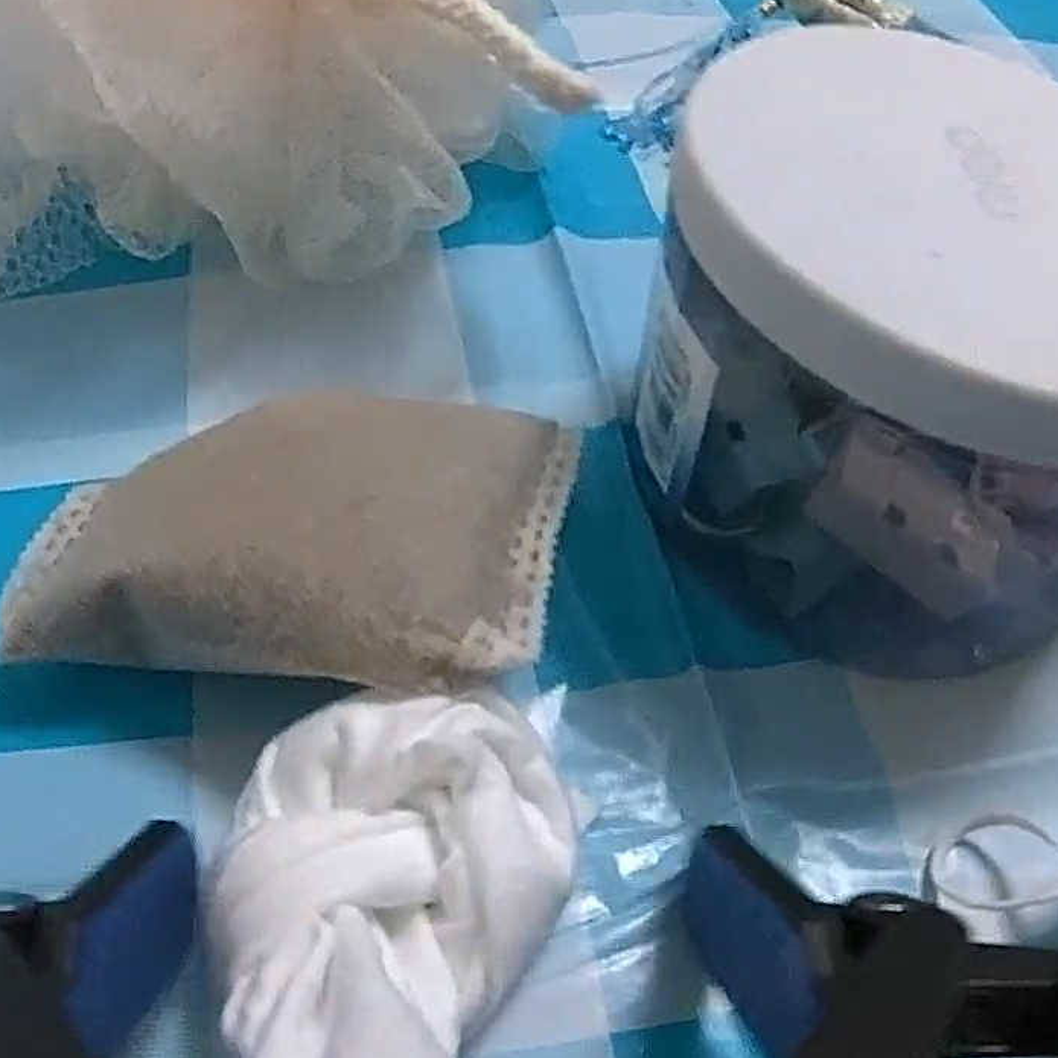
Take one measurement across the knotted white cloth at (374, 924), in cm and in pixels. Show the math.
Physical span ≈ 4.3 cm
Opposite edges: (204, 919), (550, 930)
Apparent span = √((550 - 204)² + (930 - 919)²) = 346 px
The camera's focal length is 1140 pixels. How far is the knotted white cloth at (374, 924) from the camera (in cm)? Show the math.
Depth = focal length · physical span / apparent span = 1140 · 4.3 / 346 = 14.2 cm
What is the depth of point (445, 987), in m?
0.130
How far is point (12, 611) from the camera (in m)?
0.177
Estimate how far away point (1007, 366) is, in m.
0.131
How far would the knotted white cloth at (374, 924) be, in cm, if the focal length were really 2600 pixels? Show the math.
Depth = focal length · physical span / apparent span = 2600 · 4.3 / 346 = 32.3 cm
